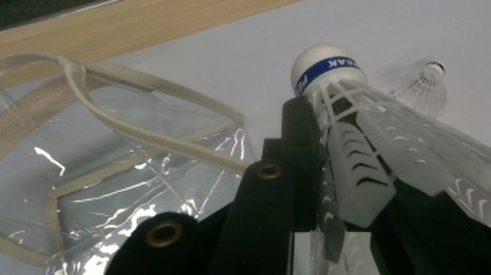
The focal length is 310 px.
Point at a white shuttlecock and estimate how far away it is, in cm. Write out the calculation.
Location: (418, 90)
Opposite edges: (405, 76), (445, 95)
Size in pixels = √((445 − 405)² + (95 − 76)²) = 44 px
Actual size ≈ 6.0 cm
Depth = focal length × actual size ÷ size in pixels = 310 × 6.0 ÷ 44 = 42.3 cm
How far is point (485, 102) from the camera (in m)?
0.419
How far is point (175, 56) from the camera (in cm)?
38.6
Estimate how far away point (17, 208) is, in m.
0.298
